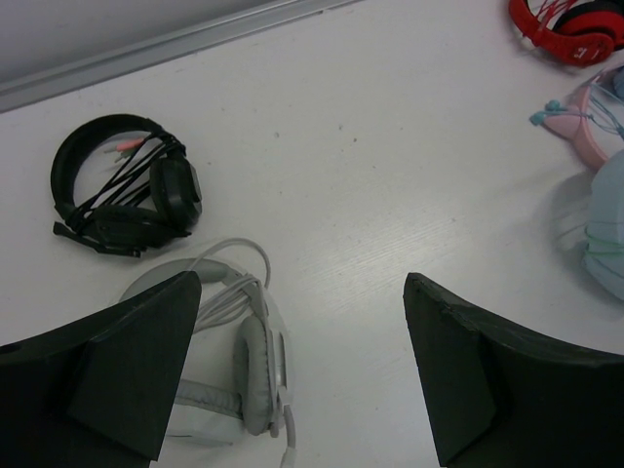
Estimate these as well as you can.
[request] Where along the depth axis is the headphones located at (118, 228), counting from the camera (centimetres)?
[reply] It's 40.7 centimetres away.
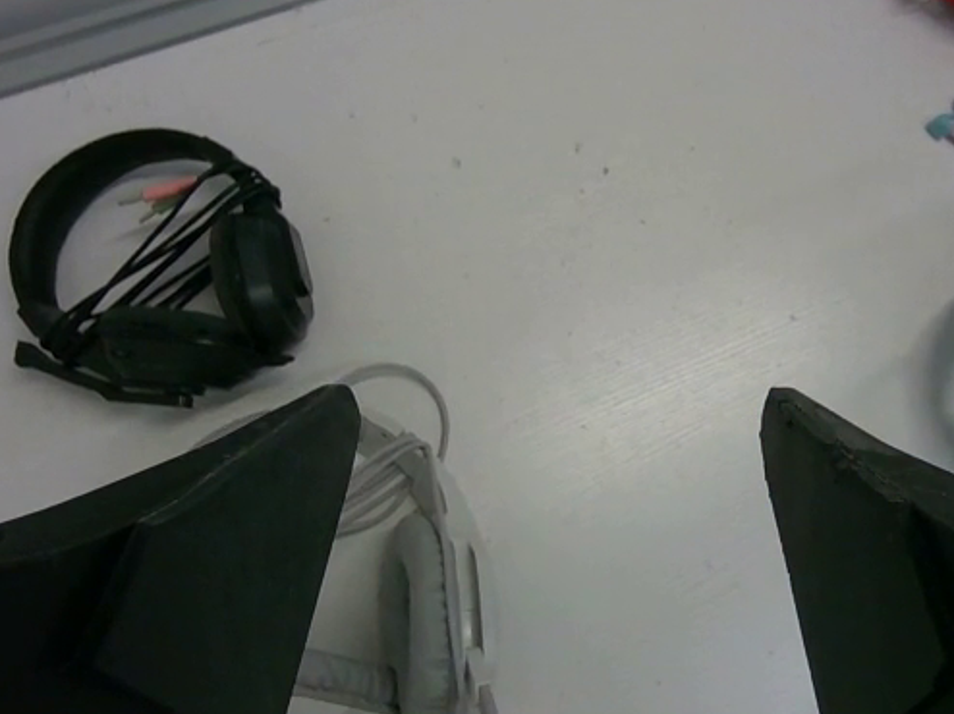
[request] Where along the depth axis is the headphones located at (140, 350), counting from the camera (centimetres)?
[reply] It's 41.3 centimetres away.
